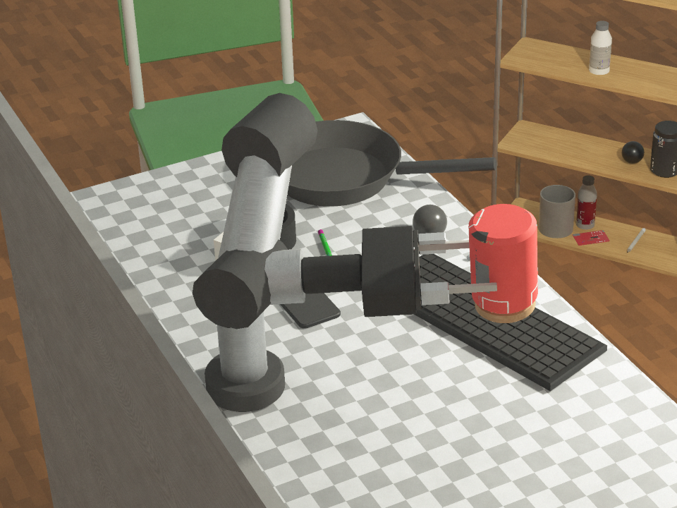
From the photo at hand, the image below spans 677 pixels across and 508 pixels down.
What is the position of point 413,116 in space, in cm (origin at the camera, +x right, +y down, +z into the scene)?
(22.5, -41.3, 474.0)

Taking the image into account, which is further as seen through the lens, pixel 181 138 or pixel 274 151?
pixel 181 138

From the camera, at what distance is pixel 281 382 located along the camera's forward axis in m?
2.253

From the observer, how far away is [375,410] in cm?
223.3

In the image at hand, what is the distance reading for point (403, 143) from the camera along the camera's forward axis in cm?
460.8

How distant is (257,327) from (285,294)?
26.6 cm

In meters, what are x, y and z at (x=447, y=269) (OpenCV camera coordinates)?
(0.171, 0.024, 2.486)

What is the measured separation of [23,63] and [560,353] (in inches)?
125.62

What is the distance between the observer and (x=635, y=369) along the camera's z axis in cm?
229.2

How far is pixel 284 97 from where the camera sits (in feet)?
6.618

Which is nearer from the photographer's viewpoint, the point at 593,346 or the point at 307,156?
the point at 593,346

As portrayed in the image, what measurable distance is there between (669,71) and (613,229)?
497mm

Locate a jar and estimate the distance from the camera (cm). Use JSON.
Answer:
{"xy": [504, 262], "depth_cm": 189.1}

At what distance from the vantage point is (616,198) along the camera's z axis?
170.42 inches

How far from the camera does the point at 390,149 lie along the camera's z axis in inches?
108.98

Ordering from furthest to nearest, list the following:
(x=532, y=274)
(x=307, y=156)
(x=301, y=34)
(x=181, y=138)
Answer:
1. (x=301, y=34)
2. (x=181, y=138)
3. (x=307, y=156)
4. (x=532, y=274)

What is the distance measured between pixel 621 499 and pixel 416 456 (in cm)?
28.0

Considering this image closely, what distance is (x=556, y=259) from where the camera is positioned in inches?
161.32

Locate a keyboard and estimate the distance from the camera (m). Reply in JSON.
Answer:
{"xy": [512, 344], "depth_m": 2.322}
